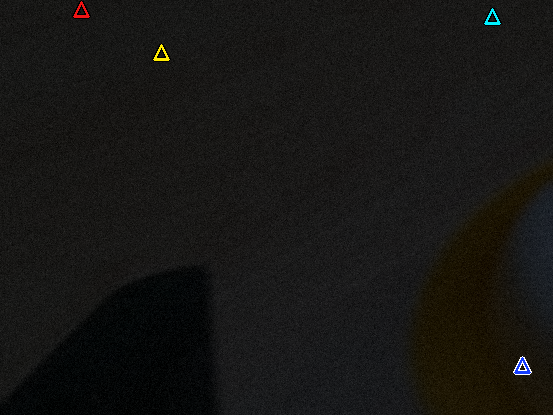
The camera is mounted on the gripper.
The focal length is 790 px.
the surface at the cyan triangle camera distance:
30.8 centimetres
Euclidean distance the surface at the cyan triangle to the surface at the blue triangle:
18.6 centimetres
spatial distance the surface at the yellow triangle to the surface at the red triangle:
3.9 centimetres
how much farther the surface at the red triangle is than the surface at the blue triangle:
15.4 centimetres
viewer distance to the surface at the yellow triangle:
29.8 centimetres
